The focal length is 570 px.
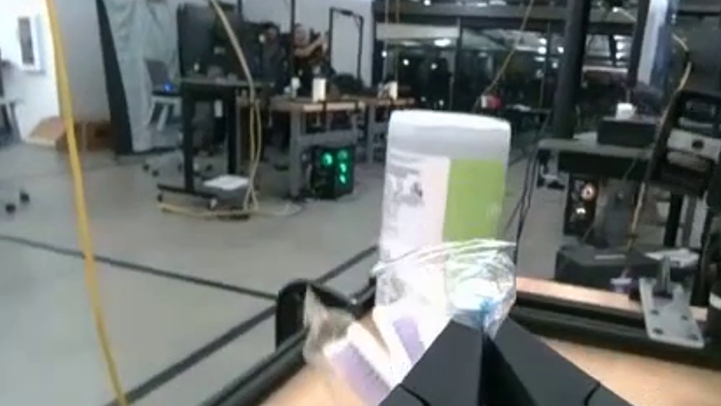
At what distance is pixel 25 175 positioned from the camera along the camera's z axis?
200.84 inches

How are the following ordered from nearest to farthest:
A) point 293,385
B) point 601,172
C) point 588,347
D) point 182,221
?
point 293,385
point 588,347
point 601,172
point 182,221

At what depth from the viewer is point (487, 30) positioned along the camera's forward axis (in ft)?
18.01

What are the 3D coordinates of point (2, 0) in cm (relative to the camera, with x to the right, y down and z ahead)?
(-308.7, -174.5, 535.7)

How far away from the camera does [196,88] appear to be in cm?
451.6

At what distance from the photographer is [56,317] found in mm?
2515

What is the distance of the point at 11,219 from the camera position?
12.890 feet

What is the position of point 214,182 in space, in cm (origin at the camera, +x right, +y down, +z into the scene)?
(-110.7, -14.6, 451.4)

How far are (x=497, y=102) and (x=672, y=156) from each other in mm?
5274

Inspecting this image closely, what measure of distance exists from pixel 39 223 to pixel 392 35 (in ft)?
11.26

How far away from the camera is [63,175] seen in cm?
522.1

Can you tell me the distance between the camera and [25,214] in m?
4.04

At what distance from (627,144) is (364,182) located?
4.52 meters

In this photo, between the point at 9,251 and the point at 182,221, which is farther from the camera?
the point at 182,221

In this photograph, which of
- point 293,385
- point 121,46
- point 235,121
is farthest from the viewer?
point 121,46

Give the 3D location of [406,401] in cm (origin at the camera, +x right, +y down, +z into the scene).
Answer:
(0.6, 2.4, 6.8)

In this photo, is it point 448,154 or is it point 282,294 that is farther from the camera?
point 282,294

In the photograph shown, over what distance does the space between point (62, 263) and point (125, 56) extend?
3158 mm

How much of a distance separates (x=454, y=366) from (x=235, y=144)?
4868 mm

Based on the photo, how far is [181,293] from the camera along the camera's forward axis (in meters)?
2.83

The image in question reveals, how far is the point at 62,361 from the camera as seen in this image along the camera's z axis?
2146mm

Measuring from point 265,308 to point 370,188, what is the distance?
281.2cm

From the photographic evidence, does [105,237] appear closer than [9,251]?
No
